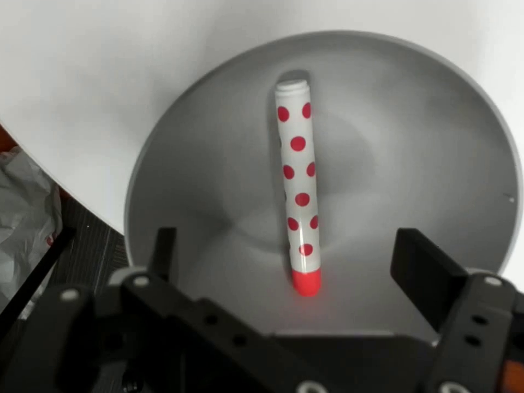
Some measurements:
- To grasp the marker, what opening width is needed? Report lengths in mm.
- 17 millimetres
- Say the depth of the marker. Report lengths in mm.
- 212 millimetres
